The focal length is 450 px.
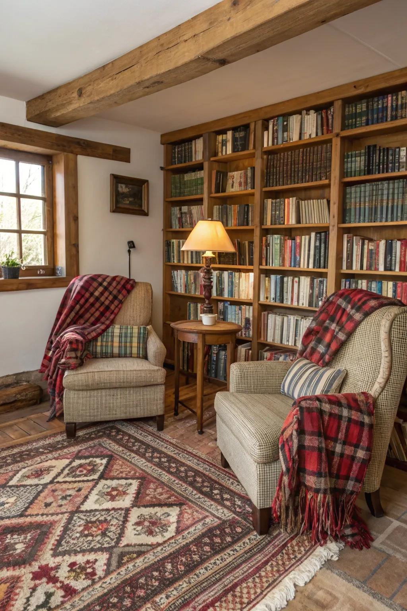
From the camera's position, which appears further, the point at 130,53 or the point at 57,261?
the point at 57,261

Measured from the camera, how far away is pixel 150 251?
437 centimetres

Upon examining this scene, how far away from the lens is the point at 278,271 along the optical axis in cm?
373

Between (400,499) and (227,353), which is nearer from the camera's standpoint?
(400,499)

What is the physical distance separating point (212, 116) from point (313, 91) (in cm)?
92

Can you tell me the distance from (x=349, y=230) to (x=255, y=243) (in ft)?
2.44

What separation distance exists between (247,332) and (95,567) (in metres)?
2.32

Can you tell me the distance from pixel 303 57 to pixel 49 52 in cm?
143

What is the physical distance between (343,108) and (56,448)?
9.43 feet

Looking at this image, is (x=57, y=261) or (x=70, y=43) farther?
(x=57, y=261)

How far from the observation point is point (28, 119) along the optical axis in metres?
3.37

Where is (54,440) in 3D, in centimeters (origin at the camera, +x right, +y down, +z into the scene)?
(-93, 84, 280)

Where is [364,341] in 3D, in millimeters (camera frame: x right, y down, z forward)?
(765, 171, 2135)

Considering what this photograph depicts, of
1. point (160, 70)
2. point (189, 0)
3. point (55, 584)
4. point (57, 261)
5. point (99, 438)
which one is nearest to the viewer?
point (55, 584)

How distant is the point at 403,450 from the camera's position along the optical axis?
8.30 feet

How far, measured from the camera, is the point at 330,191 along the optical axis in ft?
10.2

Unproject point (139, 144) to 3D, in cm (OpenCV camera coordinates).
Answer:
(-60, -150, 418)

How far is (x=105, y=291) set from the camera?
135 inches

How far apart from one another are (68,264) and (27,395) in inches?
43.2

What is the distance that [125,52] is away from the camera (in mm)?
2525

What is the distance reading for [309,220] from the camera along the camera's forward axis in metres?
3.31

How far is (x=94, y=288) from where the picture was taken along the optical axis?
3.40 m

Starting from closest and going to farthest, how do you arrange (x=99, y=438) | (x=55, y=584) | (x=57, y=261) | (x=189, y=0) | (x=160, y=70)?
(x=55, y=584)
(x=189, y=0)
(x=160, y=70)
(x=99, y=438)
(x=57, y=261)
